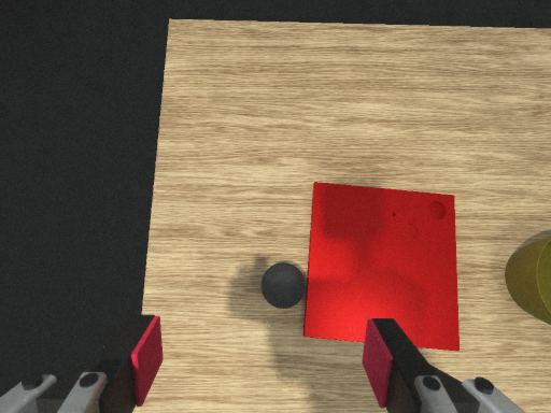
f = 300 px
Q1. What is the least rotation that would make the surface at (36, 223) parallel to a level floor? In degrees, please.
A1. 0

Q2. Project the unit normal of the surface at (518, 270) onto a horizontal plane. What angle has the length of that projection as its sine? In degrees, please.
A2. 77

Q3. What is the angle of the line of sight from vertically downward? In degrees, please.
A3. 12

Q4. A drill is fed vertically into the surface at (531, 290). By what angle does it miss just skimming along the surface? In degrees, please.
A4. 7

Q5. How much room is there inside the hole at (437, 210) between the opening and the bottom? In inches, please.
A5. 0.4

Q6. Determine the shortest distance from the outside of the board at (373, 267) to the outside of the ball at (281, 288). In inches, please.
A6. 0.4

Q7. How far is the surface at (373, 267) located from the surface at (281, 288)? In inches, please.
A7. 5.4

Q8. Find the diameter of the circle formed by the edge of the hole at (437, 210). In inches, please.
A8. 1.1

